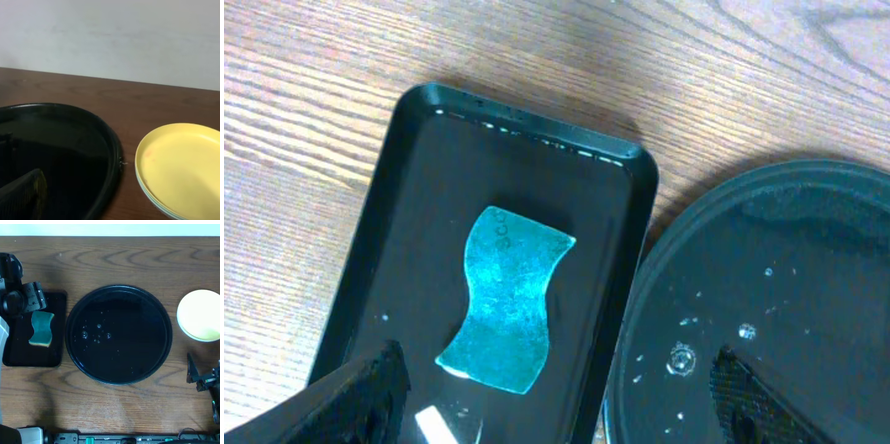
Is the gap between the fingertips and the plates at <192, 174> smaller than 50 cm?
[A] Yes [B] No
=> A
